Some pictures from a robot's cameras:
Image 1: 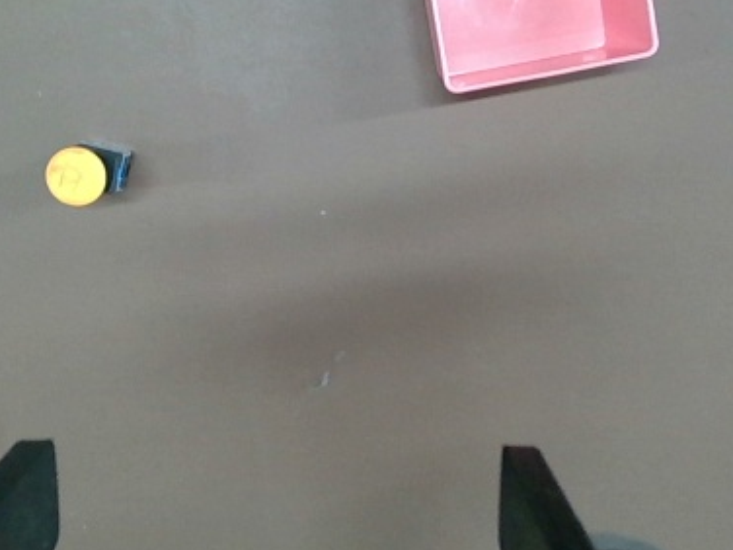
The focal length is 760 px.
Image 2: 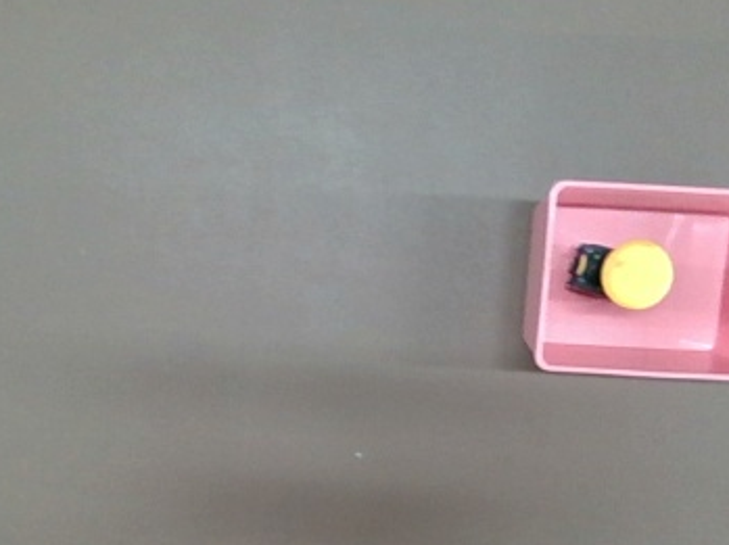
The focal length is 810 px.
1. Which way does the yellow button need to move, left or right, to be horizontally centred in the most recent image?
Left.
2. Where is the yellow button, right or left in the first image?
Left.
